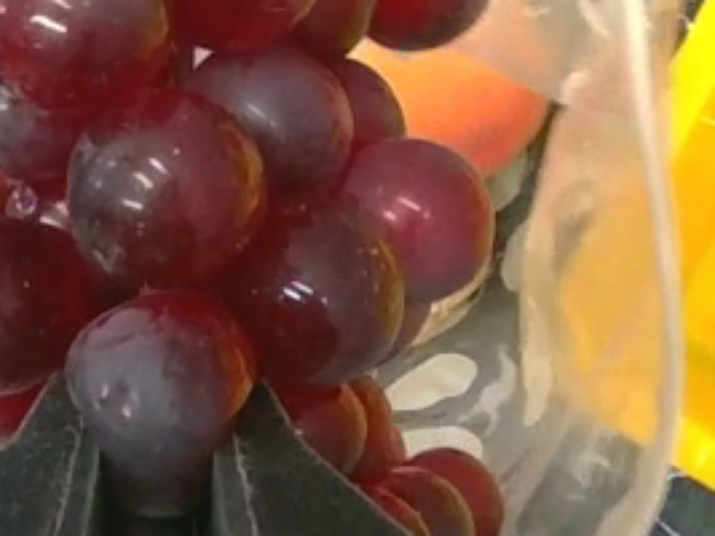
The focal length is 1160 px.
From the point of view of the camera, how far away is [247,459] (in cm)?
10.5

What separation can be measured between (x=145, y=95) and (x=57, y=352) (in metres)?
0.030

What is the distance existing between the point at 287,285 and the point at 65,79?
3.1cm

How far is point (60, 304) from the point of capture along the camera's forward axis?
0.404 ft

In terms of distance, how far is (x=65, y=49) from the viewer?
0.113 metres

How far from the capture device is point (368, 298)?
0.123 metres

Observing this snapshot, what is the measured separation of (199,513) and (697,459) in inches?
7.67

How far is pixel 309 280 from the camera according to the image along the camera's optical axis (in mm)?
121

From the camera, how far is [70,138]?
0.122 metres

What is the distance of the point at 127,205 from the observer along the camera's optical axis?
11.3cm

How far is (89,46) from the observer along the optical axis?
4.47 inches

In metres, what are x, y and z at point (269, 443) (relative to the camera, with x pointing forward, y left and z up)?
(0.109, 0.009, -0.016)

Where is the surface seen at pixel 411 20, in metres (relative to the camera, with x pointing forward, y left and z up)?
(0.146, -0.006, 0.031)

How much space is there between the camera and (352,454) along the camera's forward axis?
0.135 metres

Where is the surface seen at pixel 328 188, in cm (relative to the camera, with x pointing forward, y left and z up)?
(13.1, 0.4, 0.9)
